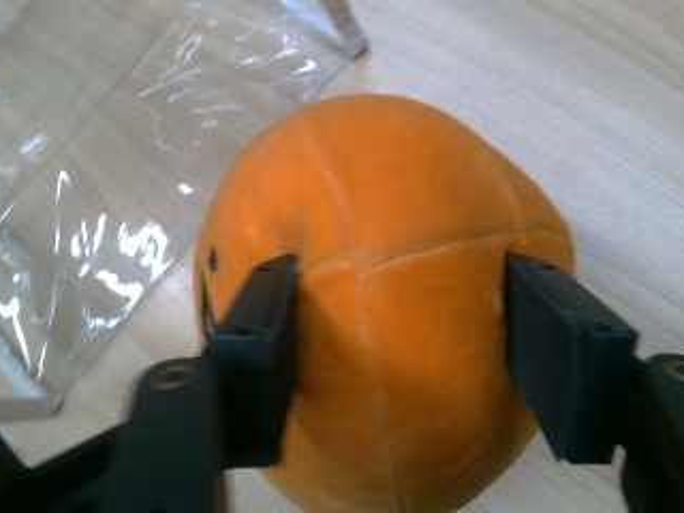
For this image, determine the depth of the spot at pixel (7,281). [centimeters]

26.2 cm.

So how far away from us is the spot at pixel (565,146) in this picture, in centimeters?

20.8 cm.

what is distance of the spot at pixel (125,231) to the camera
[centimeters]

25.1 cm.

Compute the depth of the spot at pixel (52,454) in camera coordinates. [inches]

9.3 in.

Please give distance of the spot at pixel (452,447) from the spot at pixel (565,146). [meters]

0.170 m.

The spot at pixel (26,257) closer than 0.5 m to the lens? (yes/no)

Yes.

